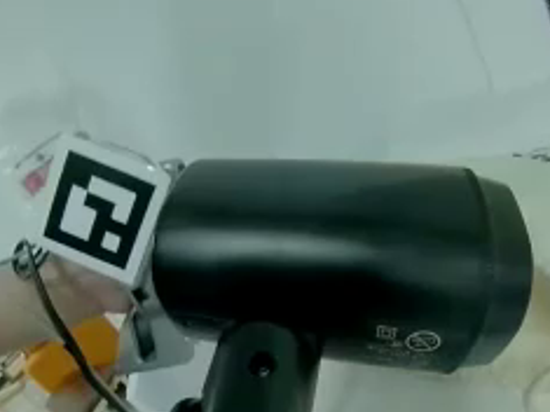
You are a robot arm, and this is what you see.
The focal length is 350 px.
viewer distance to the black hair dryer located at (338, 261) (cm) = 10
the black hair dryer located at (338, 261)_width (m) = 0.06
